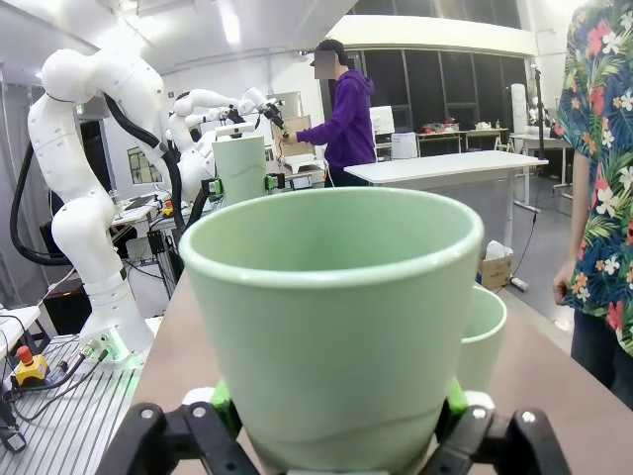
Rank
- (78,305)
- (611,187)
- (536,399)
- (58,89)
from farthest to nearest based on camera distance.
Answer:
(78,305) > (58,89) > (611,187) > (536,399)

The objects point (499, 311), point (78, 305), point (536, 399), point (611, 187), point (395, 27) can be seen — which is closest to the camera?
point (499, 311)

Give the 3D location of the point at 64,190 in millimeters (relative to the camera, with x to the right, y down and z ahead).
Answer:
(-554, -131, 632)

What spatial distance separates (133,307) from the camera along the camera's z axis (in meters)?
0.787

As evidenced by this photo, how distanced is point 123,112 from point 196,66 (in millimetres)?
5694

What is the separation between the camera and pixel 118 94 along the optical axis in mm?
635

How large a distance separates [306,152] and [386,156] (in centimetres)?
326.6

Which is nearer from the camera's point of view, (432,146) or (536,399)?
(536,399)

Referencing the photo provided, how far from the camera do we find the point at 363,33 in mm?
5375

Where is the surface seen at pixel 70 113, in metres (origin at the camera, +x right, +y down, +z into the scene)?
(-0.544, -0.302, 0.606)

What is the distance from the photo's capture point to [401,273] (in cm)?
6.3

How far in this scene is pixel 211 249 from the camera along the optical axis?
9.9 cm

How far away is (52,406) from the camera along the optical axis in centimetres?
60.2

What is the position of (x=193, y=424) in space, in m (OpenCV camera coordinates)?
(-0.035, 0.049, 0.088)

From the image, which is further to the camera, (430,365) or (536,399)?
(536,399)

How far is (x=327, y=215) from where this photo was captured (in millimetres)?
125

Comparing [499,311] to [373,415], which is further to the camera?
[499,311]

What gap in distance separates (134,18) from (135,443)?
441.9 cm

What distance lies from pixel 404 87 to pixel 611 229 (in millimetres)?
6203

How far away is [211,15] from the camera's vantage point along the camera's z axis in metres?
3.530

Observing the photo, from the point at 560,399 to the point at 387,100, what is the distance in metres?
6.343

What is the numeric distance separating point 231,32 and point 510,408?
5295 mm

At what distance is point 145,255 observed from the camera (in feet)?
8.463
